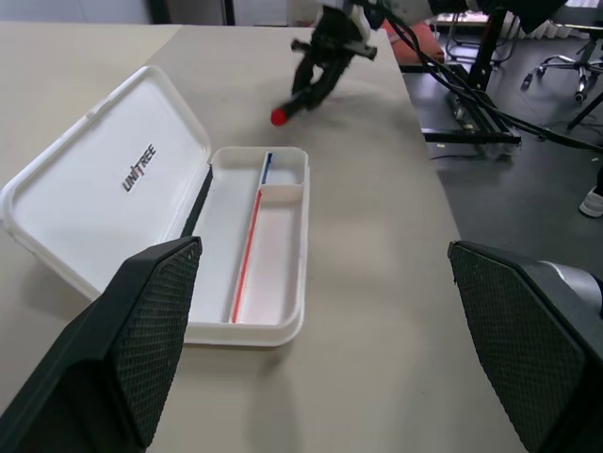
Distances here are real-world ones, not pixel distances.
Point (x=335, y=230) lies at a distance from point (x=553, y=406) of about 213 millimeters.
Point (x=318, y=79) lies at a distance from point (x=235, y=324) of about 283 millimeters.
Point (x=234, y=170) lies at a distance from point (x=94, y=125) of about 134 millimeters.
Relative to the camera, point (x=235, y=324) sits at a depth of 193 millimeters.
